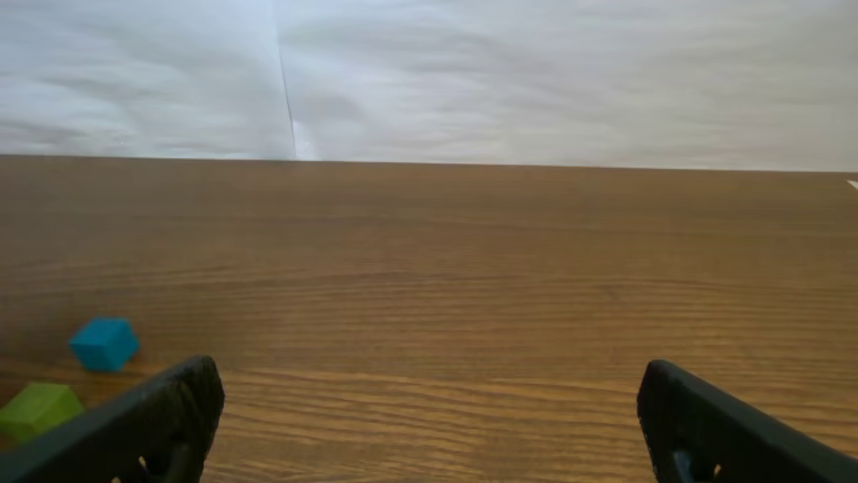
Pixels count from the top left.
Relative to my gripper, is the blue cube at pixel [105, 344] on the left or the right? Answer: left
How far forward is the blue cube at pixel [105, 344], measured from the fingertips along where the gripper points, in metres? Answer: 0.160
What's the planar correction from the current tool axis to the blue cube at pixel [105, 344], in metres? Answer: left by 0.230, down by 0.132
